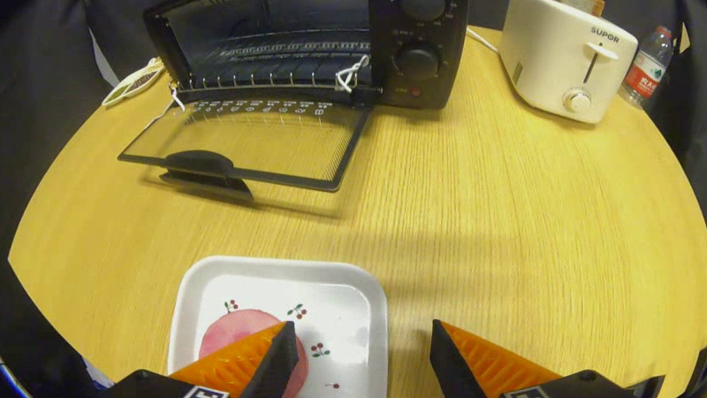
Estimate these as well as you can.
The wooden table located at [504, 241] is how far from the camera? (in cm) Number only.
19.9
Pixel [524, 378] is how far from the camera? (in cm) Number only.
7.3
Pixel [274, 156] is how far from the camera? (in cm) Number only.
26.5
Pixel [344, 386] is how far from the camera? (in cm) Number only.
14.7
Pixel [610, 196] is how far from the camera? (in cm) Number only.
20.7
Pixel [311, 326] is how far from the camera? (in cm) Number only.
17.3
